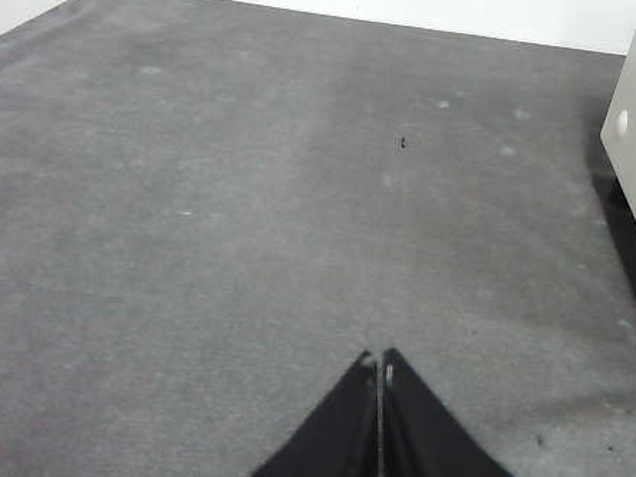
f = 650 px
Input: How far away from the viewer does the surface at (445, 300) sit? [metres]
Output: around 0.314 metres
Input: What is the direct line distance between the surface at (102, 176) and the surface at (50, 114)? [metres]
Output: around 0.090 metres
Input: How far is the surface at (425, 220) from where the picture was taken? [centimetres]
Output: around 37.1 centimetres
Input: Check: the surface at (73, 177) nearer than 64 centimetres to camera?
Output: yes
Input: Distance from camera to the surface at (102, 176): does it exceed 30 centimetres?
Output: yes
